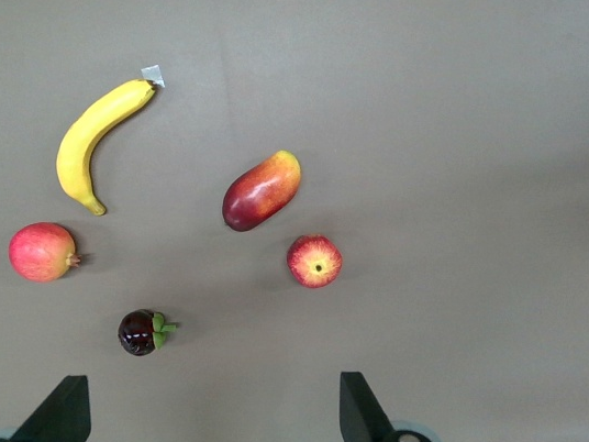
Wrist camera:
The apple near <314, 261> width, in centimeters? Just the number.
7.0
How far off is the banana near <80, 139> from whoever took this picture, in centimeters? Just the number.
53.0
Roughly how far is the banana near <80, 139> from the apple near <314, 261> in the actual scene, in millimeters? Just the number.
331
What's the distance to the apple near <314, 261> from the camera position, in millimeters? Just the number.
538
